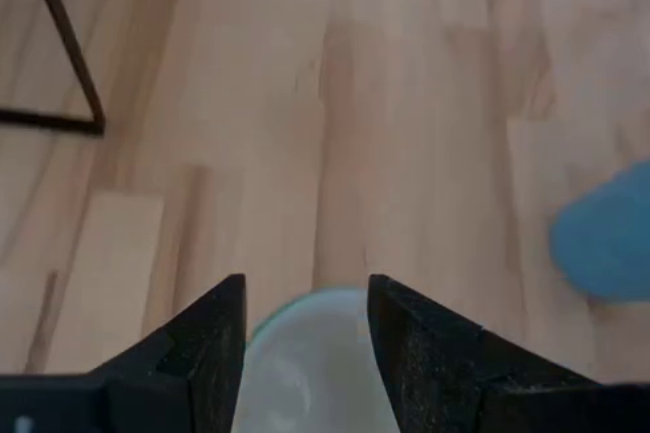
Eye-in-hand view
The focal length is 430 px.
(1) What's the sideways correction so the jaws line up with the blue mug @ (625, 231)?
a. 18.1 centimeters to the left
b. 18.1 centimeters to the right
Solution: b
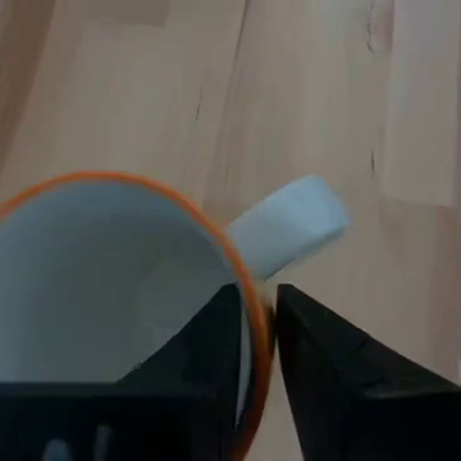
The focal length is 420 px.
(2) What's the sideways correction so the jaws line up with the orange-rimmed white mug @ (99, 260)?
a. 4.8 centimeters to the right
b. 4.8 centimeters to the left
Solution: b
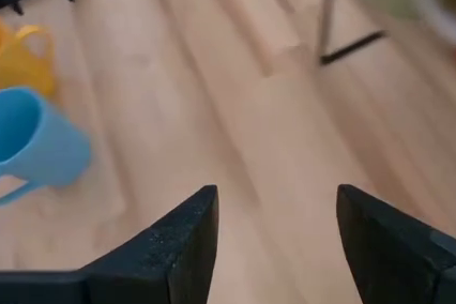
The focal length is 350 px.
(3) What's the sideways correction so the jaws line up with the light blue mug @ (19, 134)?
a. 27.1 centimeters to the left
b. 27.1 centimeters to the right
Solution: a
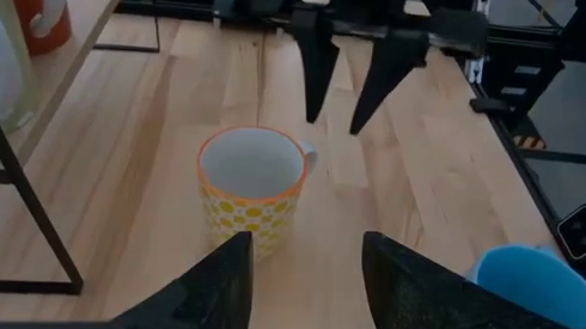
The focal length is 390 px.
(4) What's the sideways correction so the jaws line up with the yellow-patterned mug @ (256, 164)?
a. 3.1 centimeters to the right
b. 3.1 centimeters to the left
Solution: b
